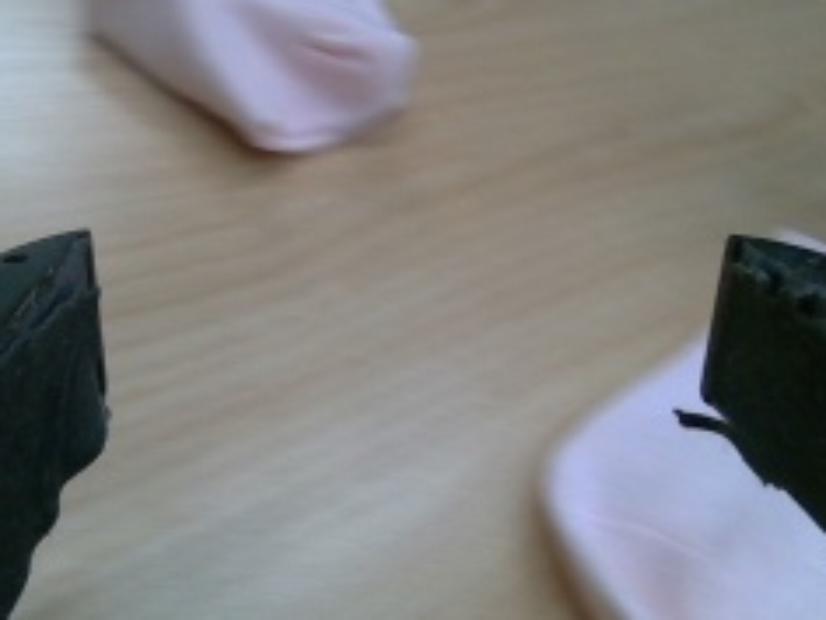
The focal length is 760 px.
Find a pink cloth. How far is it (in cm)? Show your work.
Position in the image: (271, 40)
Endpoints: (96, 33), (412, 73)
Apparent size = sqrt((412 - 96)^2 + (73 - 33)^2) = 319 px
Actual size: about 9.6 cm
Depth = focal length * actual size / apparent size = 760 * 9.6 / 319 = 22.9 cm
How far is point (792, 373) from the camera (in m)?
0.083
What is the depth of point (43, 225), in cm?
17.4
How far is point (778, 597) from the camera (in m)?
0.153
